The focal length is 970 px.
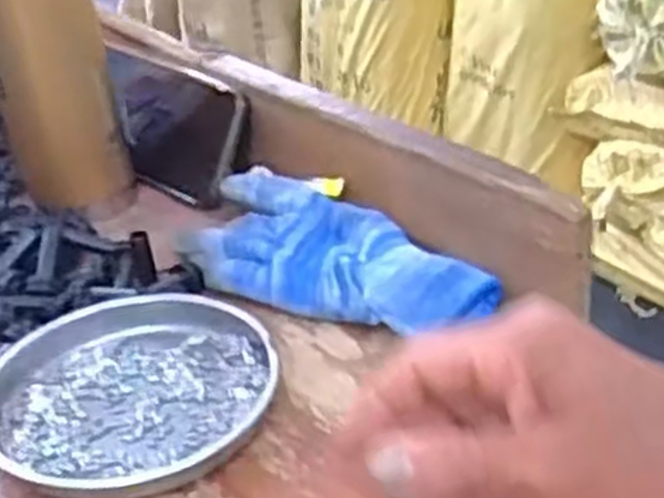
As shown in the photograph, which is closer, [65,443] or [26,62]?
[65,443]

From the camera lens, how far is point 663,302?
1758 mm

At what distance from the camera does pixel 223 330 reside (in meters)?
0.510

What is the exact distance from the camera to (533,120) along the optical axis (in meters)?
1.858

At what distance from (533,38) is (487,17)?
0.376ft

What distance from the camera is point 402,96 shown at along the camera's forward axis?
2.114 metres

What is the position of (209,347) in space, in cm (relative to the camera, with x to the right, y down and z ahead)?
(-6.0, 5.0, 50.2)

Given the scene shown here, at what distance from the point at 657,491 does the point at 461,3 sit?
179.6 centimetres

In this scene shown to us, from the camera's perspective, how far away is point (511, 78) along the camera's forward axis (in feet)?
6.135

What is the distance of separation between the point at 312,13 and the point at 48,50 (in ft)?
5.573

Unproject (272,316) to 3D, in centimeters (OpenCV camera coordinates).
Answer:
(-3.0, 3.6, 52.4)

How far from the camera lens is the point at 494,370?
0.280 meters

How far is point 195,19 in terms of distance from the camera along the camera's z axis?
2.410 m

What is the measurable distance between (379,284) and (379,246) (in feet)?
0.146

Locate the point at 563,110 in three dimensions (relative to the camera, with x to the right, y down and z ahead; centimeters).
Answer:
(43.2, -25.8, 179.5)

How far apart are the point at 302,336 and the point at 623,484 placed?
0.911 ft

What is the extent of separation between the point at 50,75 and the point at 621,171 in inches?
51.98

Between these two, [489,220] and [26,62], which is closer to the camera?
[489,220]

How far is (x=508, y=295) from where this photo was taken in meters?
0.497

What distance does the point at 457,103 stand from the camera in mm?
2045
